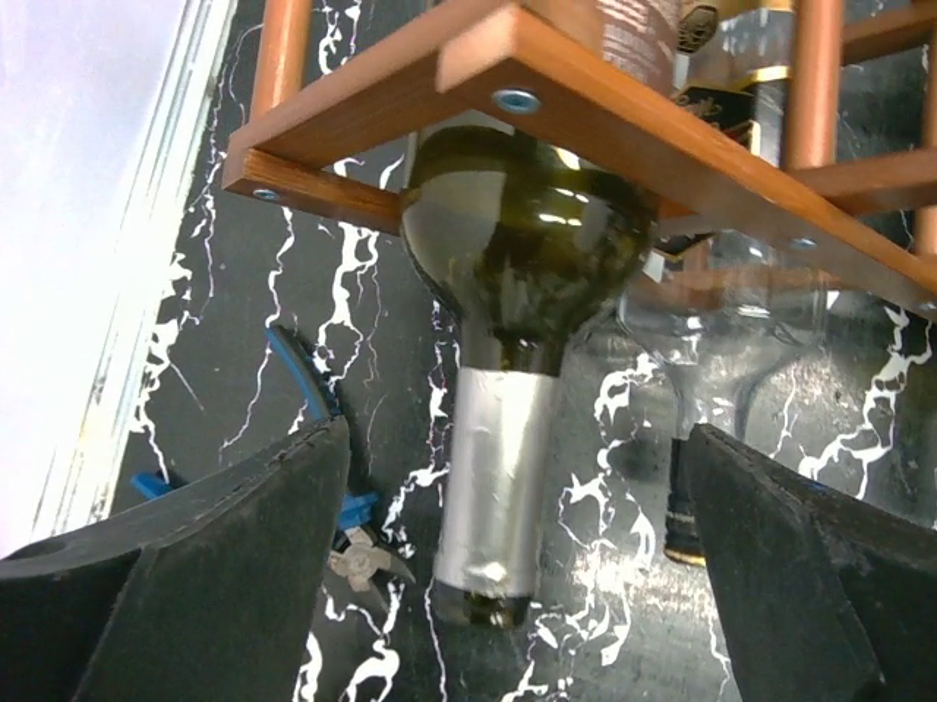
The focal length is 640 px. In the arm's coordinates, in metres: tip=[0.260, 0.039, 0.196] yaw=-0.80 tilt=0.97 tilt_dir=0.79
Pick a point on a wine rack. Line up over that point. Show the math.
Wine rack: pixel (482, 47)
Spot straight below the gripper: (517, 430)
Error right in the picture: about -0.003 m
Error up in the picture: about 0.061 m
Picture right, in the arm's axes = (cos(yaw), sin(yaw)) = (cos(-0.80), sin(-0.80)) = (0.697, -0.717)
Picture up, in the arm's axes = (-sin(yaw), cos(yaw)) = (0.717, 0.697)
Move = error right * picture right + error up * picture up = -0.003 * (0.697, -0.717) + 0.061 * (0.717, 0.697) = (0.042, 0.045) m
Goal = tip + move = (0.260, 0.039) + (0.042, 0.045) = (0.302, 0.084) m
Distance to move = sqrt(0.042^2 + 0.045^2) = 0.062 m
Lined up before moving (within 0.02 m)? 0.062 >= 0.02, so no
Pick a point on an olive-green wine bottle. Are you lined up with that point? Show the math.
Olive-green wine bottle: pixel (524, 223)
Spot straight below the gripper: (517, 430)
Error right in the picture: about 0.002 m
Error up in the picture: about 0.050 m
Picture right, in the arm's axes = (cos(yaw), sin(yaw)) = (cos(-0.80), sin(-0.80)) = (0.697, -0.717)
Picture up, in the arm's axes = (-sin(yaw), cos(yaw)) = (0.717, 0.697)
Move = error right * picture right + error up * picture up = 0.002 * (0.697, -0.717) + 0.050 * (0.717, 0.697) = (0.037, 0.033) m
Goal = tip + move = (0.260, 0.039) + (0.037, 0.033) = (0.297, 0.072) m
Distance to move = sqrt(0.037^2 + 0.033^2) = 0.050 m
Lined up (within 0.02 m)? 0.050 >= 0.02, so no
